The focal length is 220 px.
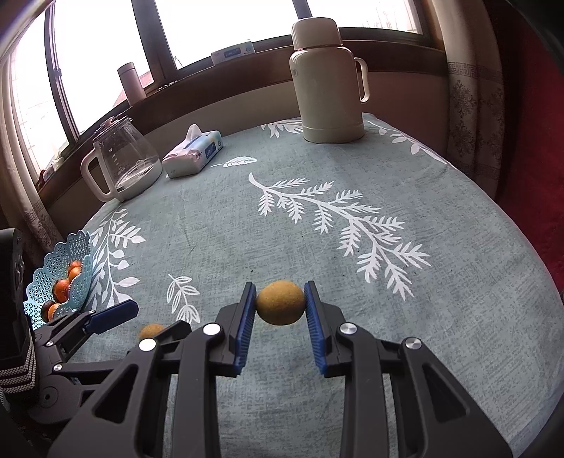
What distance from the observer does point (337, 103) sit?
31.7cm

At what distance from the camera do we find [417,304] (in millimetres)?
129

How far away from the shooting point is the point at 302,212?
234mm

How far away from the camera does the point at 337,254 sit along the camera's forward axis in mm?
184

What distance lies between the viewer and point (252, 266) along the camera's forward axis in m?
0.198

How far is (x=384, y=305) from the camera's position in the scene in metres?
0.138

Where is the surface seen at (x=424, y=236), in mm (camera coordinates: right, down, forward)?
(135, 4, 169)

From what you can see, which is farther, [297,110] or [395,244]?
[297,110]

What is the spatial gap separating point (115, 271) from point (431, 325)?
36.4 centimetres

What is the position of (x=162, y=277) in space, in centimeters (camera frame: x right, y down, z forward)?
(-13.2, 5.0, 21.5)

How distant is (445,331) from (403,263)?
6.8 cm

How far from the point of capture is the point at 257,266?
196 mm

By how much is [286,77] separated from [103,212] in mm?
629

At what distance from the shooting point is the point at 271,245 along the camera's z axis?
0.211 m

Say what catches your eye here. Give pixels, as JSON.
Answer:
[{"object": "turquoise lattice basket", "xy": [67, 254]}]

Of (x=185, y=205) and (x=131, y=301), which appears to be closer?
(x=131, y=301)

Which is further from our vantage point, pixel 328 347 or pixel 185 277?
pixel 185 277

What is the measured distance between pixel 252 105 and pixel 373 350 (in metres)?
0.661
